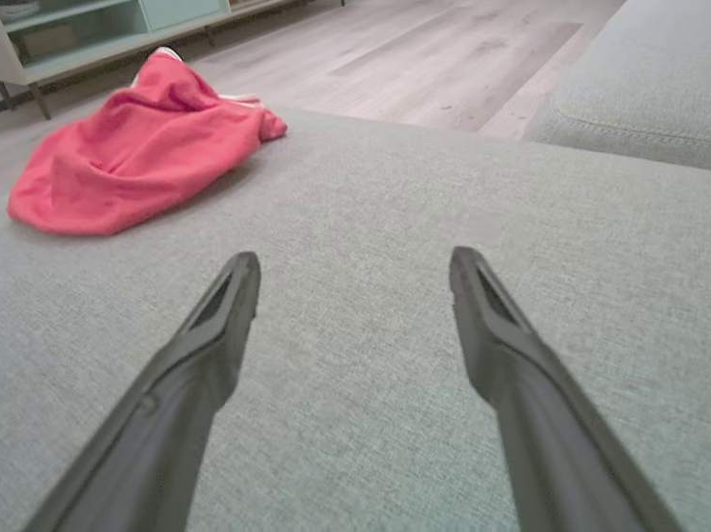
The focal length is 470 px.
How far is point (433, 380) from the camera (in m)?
0.181
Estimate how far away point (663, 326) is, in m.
0.186
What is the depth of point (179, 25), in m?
2.106
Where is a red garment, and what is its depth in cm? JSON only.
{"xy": [129, 160], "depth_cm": 31.4}
